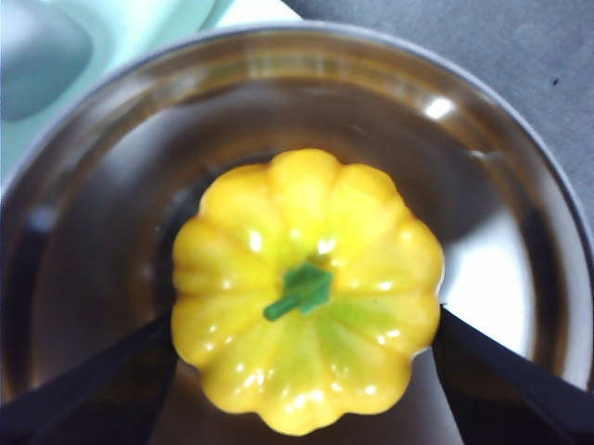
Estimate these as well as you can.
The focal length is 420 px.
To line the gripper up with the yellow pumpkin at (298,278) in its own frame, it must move 1.0 inches up.
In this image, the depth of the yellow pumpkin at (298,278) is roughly 3.7 inches.
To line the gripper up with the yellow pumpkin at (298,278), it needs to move 0.1 inches left.
